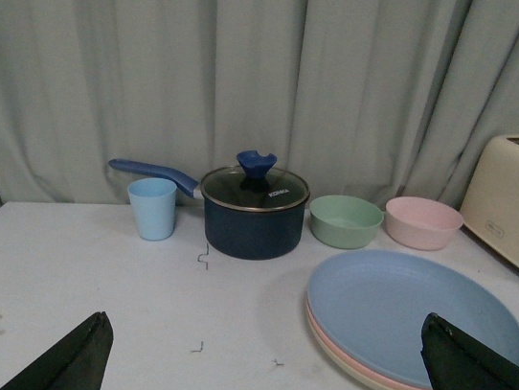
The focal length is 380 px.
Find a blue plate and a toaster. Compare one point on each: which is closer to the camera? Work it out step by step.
Blue plate: at (372, 297), depth: about 49.3 cm
Toaster: at (495, 210), depth: about 59.5 cm
Depths: 49.3 < 59.5
Closer to the camera: blue plate
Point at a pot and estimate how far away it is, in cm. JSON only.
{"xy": [246, 206], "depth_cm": 53.5}
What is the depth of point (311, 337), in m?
0.446
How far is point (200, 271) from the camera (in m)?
0.553
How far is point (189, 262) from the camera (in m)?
0.574
